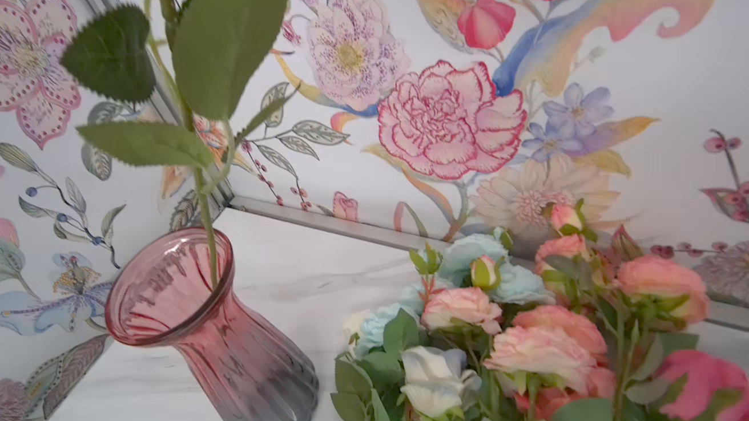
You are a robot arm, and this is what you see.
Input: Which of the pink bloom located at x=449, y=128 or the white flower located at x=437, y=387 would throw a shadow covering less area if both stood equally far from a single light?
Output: The white flower.
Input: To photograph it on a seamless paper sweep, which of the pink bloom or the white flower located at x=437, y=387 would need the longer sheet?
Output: The pink bloom.
